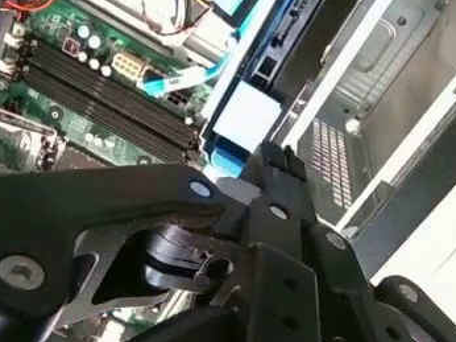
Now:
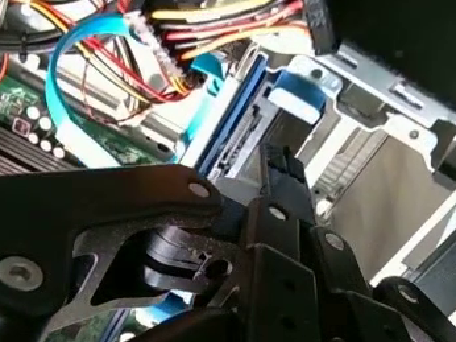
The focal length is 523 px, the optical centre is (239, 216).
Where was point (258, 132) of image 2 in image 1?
out of view
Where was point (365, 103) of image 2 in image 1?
out of view
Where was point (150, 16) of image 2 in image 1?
out of view
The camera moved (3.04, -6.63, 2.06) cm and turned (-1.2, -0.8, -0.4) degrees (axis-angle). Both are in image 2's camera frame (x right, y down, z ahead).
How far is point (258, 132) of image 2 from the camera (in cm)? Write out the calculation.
In image 1: out of view, so can't triangulate
Depth ≈ 17.5 cm
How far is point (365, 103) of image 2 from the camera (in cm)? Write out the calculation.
In image 1: out of view, so can't triangulate
Depth ≈ 16.6 cm
